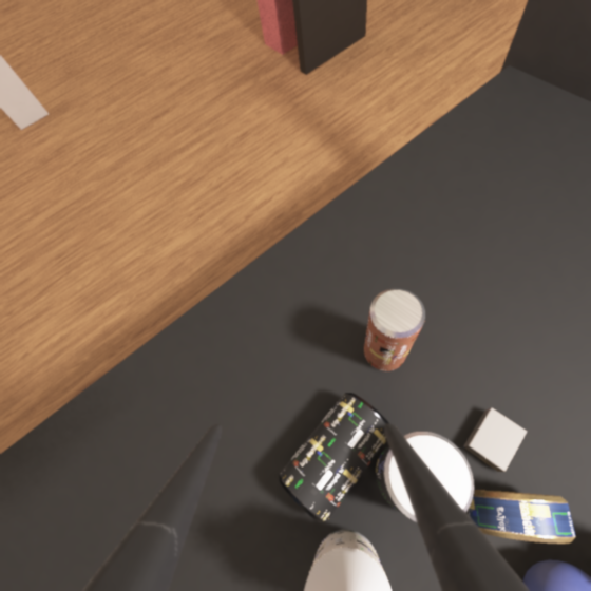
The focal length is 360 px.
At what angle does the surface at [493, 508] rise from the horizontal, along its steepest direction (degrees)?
46

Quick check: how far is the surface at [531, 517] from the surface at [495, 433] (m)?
0.098

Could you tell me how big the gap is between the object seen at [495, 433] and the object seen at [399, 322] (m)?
0.105

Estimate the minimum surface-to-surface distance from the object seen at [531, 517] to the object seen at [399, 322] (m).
0.144

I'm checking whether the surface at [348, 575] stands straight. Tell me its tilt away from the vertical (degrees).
30

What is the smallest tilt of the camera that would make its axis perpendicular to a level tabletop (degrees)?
27

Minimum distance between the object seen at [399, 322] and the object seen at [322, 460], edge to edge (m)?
0.050

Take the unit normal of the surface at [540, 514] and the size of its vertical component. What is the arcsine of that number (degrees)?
86

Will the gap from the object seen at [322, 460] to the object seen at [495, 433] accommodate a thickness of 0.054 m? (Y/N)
Y

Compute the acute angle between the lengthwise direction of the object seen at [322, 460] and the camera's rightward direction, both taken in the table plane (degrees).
48

